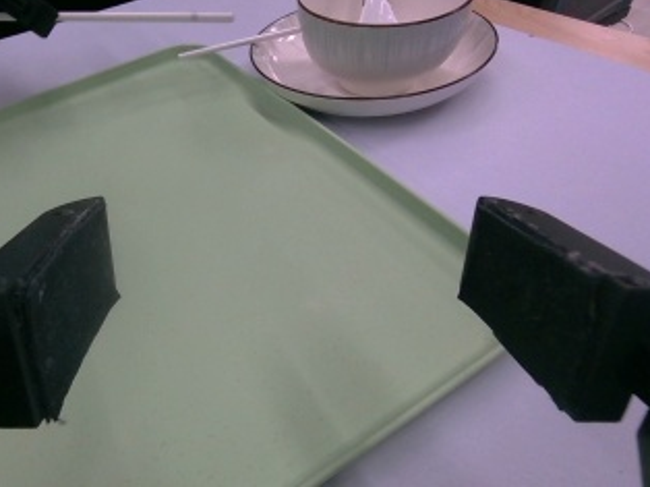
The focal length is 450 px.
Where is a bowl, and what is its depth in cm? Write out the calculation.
Location: (386, 38)
Opposite edges: (303, 36), (462, 36)
Size in pixels = 462 - 303 = 159 px
True size ≈ 10.6 cm
Depth = focal length · true size / size in pixels = 450 · 10.6 / 159 = 30.0 cm
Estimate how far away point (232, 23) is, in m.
0.48
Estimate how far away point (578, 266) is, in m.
0.07
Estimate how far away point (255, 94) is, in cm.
35.3
